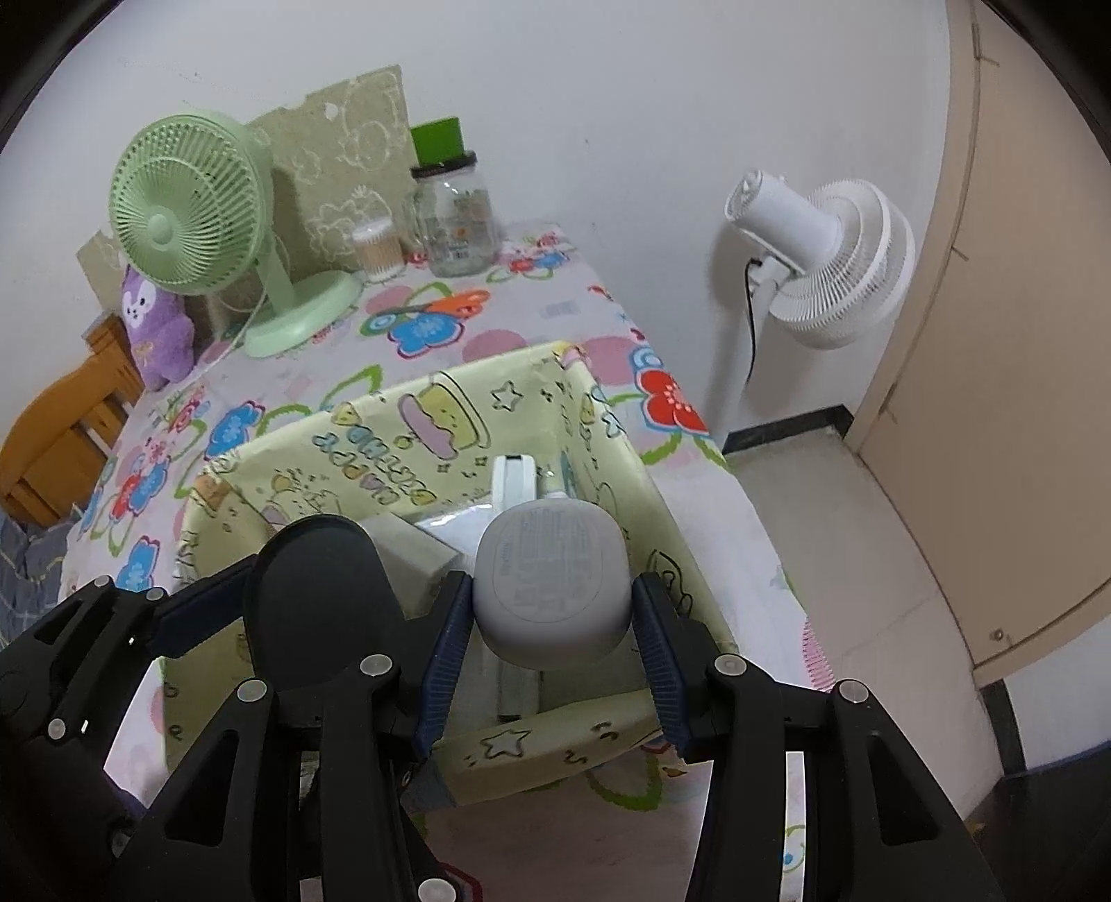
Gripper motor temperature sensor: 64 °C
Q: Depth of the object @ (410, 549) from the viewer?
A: ~18.8 centimetres
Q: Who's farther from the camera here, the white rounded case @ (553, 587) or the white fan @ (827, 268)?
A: the white fan
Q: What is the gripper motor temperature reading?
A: 64 °C
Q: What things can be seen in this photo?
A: Two fans, a purple plush toy, a glass jar, a patterned box, a tablecloth, a door, a white rounded case and a black gripper.
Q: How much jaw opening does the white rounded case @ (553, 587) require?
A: ~4.3 centimetres
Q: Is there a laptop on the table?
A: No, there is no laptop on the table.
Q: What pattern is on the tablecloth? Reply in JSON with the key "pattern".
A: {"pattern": "colourful flowers"}
